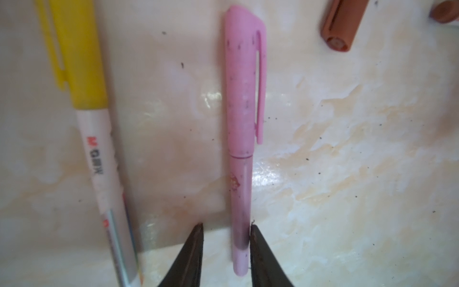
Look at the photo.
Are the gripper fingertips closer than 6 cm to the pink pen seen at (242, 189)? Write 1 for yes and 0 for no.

1

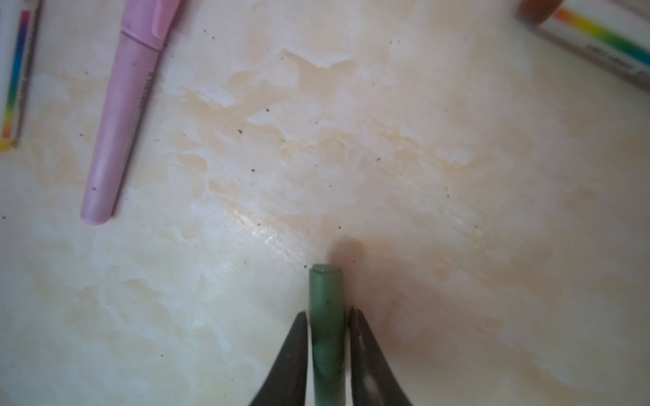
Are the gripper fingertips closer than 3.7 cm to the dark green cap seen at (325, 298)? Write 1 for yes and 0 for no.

1

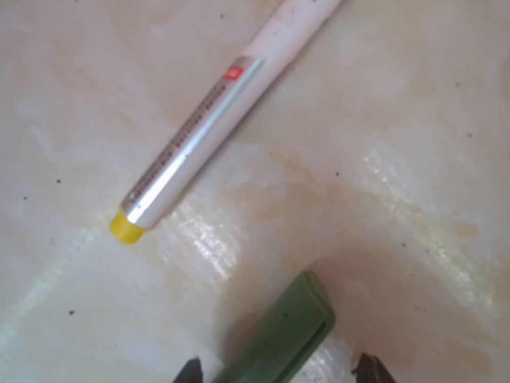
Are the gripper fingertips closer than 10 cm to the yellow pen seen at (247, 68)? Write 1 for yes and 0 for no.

1

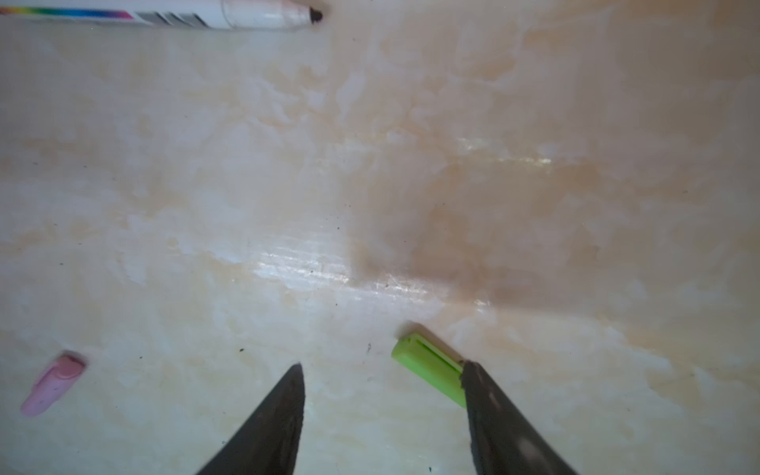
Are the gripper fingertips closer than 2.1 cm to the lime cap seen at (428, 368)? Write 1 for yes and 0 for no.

0

